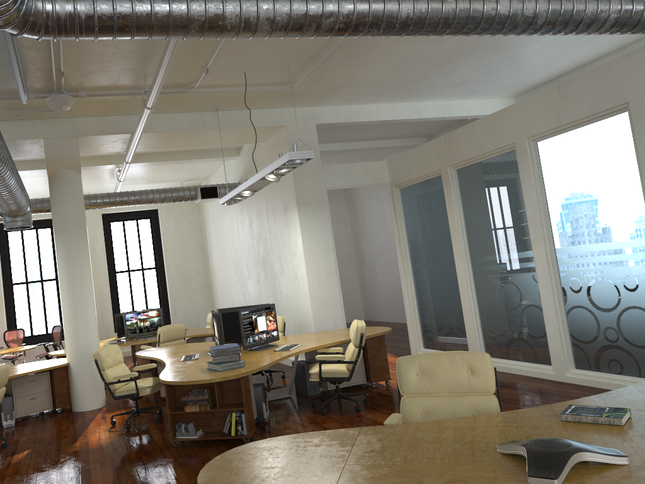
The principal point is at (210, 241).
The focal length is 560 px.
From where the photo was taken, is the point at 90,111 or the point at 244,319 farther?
the point at 90,111

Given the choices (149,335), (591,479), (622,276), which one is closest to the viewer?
(591,479)

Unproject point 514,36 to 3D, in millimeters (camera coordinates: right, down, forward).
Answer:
(4073, -2747, 7484)

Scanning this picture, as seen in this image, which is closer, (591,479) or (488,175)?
(591,479)

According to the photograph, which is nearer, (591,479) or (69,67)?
(591,479)

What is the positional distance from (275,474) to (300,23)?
2973mm

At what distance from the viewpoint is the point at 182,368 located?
6407 mm

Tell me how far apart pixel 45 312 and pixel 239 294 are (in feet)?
18.1

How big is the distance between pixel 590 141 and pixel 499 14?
8.70 feet

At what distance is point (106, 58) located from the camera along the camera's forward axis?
656cm

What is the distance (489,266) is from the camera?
7.71m

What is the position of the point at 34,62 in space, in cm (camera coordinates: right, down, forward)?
(-203, -207, 644)

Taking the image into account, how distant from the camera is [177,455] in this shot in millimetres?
5622

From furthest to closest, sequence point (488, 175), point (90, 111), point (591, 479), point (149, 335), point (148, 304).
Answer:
1. point (148, 304)
2. point (149, 335)
3. point (90, 111)
4. point (488, 175)
5. point (591, 479)

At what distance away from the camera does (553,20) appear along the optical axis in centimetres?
449

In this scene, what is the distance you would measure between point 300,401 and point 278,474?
4.87 m

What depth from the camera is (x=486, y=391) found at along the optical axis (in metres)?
3.58

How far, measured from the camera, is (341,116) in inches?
379

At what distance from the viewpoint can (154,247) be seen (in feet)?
52.2

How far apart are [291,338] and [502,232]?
10.4 feet

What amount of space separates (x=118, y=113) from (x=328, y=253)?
408 centimetres

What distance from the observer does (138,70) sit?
7.05 meters

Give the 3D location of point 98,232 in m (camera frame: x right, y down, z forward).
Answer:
(-3.07, -0.27, 15.29)
